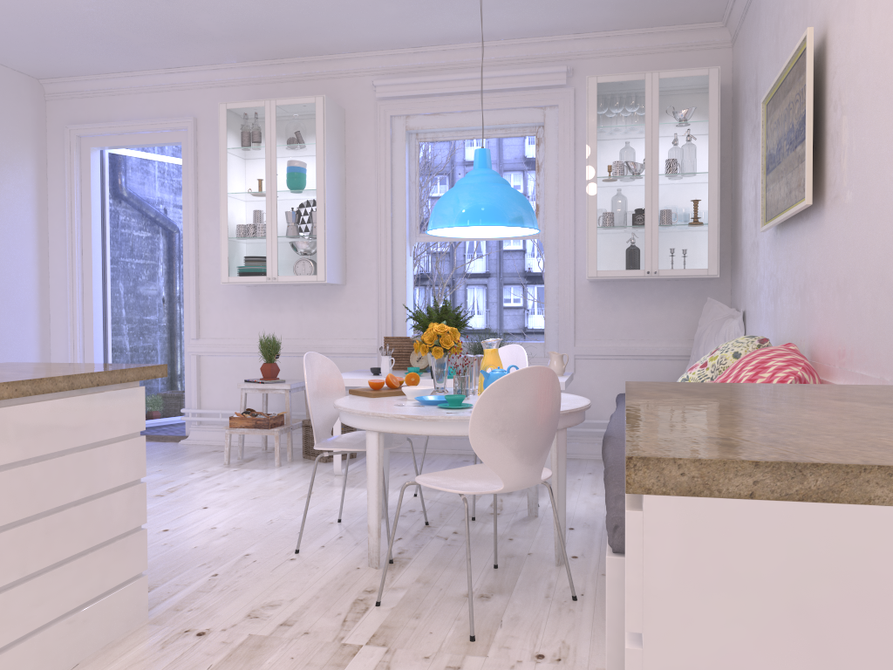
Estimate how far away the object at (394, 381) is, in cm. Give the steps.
Opposite edges: (368, 382), (420, 380)
Real span ≈ 25.3 cm
Span in pixels = √((420 − 368)² + (382 − 380)²) = 52 px
Focal length ≈ 770 px
Distance = focal length × real span ÷ span in pixels = 770 × 25.3 ÷ 52 = 374.6 cm
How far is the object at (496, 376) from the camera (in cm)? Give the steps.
Opposite edges: (482, 389), (518, 366)
Real span ≈ 18.9 cm
Span in pixels = √((518 − 482)² + (389 − 366)²) = 43 px
Distance = focal length × real span ÷ span in pixels = 770 × 18.9 ÷ 43 = 338.4 cm
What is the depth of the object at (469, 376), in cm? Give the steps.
Opposite edges: (473, 354), (466, 395)
Real span ≈ 19.8 cm
Span in pixels = √((473 − 466)² + (395 − 354)²) = 42 px
Distance = focal length × real span ÷ span in pixels = 770 × 19.8 ÷ 42 = 363.0 cm
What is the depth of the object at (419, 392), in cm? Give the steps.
Opposite edges: (401, 389), (433, 388)
Real span ≈ 14.3 cm
Span in pixels = √((433 − 401)² + (389 − 388)²) = 32 px
Distance = focal length × real span ÷ span in pixels = 770 × 14.3 ÷ 32 = 344.1 cm
